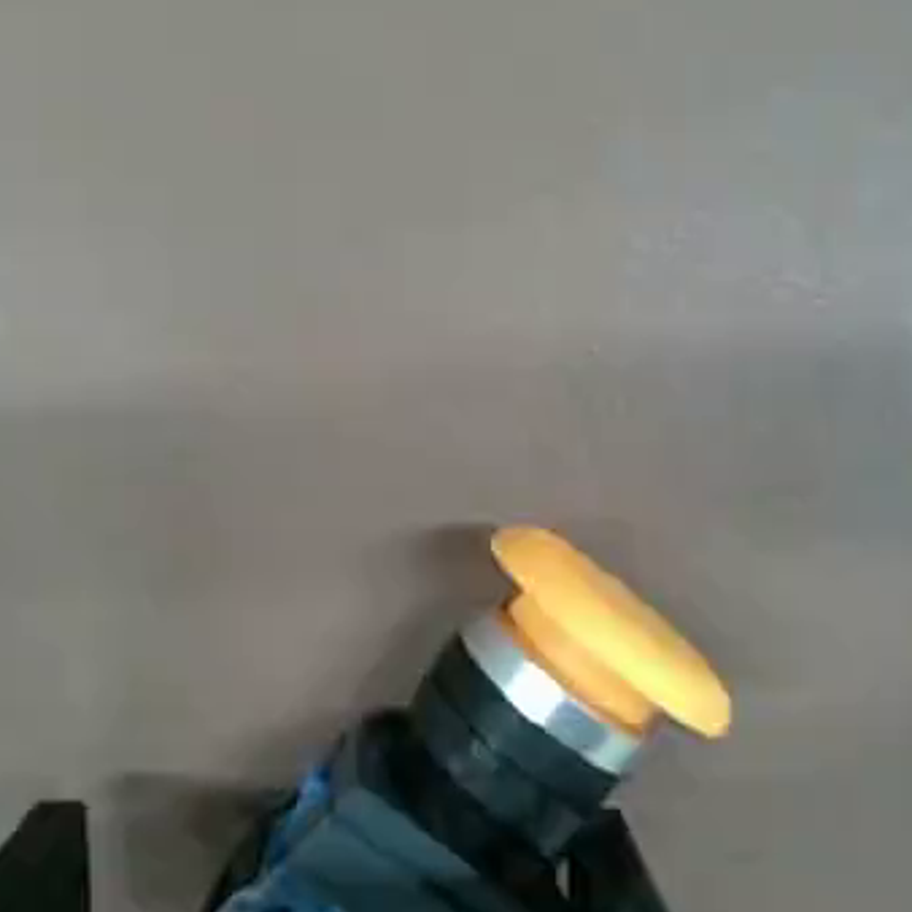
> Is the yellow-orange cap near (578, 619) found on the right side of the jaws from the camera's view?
Yes
